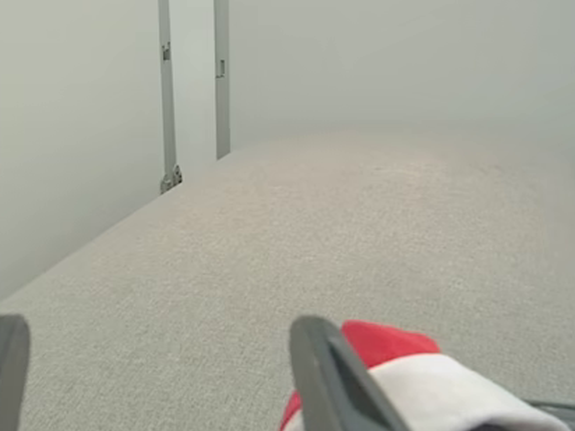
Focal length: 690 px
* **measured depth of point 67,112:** 109.2 cm
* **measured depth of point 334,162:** 95.6 cm
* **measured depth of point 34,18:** 98.8 cm
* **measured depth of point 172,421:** 40.2 cm
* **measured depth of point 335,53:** 130.7 cm
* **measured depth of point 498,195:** 83.5 cm
